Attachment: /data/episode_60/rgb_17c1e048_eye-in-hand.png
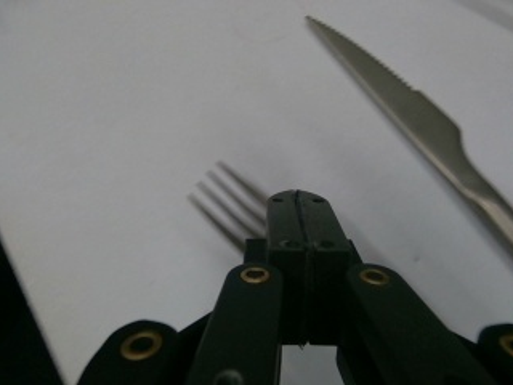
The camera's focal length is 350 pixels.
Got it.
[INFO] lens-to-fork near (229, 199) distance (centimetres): 14.3
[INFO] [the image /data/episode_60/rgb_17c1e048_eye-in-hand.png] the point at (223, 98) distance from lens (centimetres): 16.8
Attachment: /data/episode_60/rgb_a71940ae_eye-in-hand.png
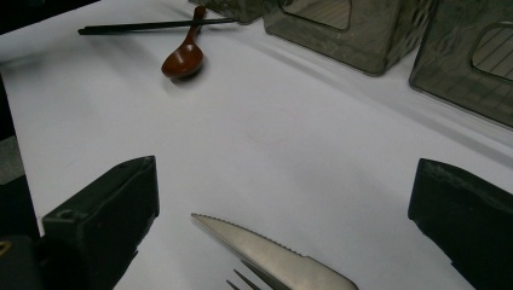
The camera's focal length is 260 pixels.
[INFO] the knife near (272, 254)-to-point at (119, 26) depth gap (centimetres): 21.6
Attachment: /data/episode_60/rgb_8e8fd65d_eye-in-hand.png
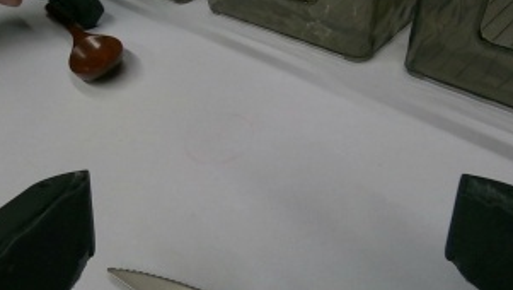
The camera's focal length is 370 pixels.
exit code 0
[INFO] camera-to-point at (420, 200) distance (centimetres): 16.4
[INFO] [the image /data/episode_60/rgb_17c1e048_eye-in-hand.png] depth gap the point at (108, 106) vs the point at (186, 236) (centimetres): 3.8
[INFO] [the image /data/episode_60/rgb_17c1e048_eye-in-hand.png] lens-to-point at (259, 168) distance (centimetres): 14.8
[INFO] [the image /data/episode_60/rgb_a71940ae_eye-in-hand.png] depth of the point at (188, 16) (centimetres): 36.4
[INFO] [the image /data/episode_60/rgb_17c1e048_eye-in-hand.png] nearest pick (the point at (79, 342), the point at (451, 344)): point at (451, 344)
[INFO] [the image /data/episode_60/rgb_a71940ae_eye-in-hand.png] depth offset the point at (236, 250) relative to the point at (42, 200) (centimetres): -4.4
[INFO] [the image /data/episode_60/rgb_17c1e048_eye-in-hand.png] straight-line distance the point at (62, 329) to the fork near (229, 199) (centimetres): 7.9
